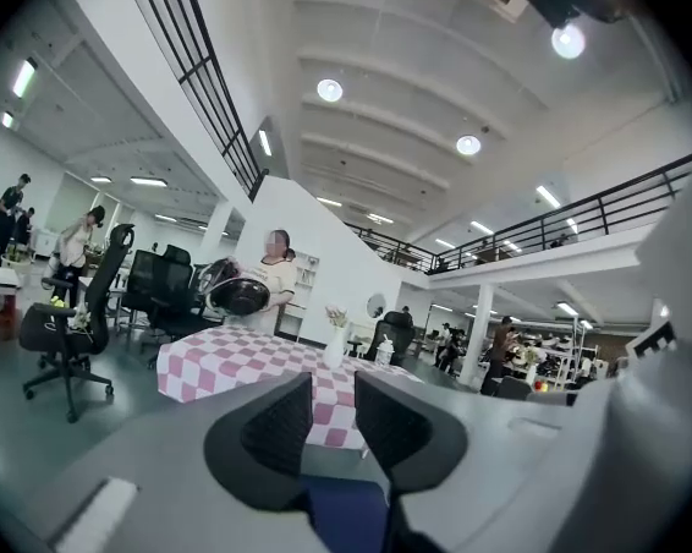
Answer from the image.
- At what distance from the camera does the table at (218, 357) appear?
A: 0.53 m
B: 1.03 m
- A
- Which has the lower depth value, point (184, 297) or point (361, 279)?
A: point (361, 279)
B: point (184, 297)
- B
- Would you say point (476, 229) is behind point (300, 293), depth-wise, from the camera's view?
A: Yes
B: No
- A
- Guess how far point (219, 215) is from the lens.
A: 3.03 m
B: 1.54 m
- A
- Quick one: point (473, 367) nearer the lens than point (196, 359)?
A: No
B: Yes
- A
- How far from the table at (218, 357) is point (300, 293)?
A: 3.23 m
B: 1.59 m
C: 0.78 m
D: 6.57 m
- A
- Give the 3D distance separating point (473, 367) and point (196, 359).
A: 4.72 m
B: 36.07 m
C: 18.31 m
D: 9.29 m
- A
